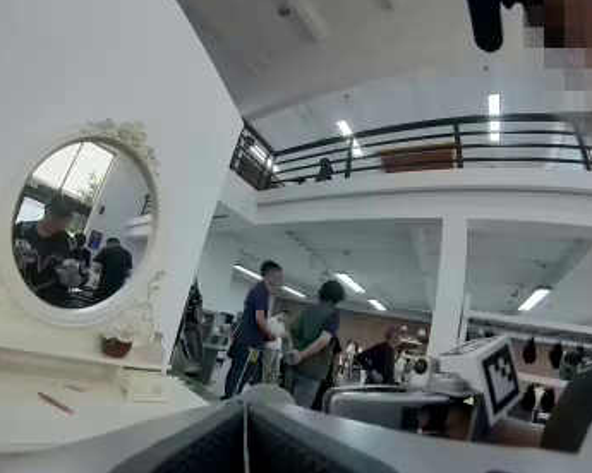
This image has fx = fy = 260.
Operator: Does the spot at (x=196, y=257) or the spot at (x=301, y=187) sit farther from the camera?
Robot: the spot at (x=301, y=187)
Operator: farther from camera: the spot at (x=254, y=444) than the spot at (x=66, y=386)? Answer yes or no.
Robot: no
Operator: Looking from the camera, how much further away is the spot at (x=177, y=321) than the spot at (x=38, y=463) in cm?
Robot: about 90.6 centimeters
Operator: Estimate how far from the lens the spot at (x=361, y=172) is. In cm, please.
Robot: about 326.6 centimeters
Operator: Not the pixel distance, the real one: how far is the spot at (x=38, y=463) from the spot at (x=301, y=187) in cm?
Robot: about 341.5 centimeters
